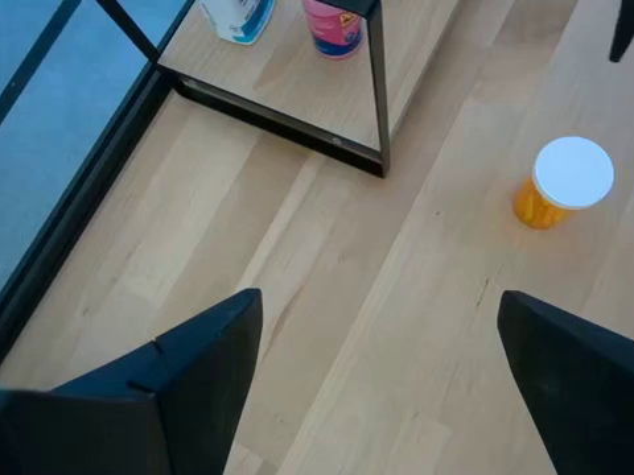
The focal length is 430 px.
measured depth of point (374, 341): 30.9 cm
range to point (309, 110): 31.3 cm
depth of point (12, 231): 121.2 cm
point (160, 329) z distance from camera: 34.1 cm
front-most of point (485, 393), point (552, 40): Point (485, 393)
